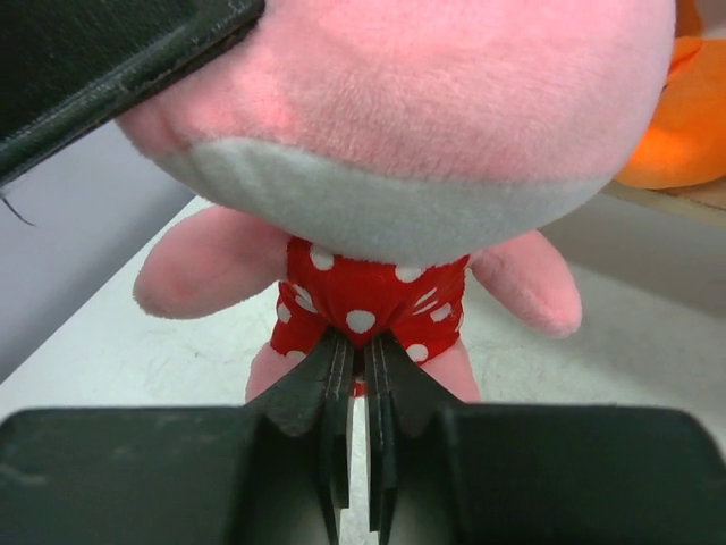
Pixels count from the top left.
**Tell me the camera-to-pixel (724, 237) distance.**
Approximately 48.5 centimeters.

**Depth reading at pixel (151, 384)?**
Approximately 48.7 centimeters.

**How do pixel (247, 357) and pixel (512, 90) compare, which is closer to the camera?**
Pixel (512, 90).

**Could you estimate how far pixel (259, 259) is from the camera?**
Approximately 11.5 centimeters.

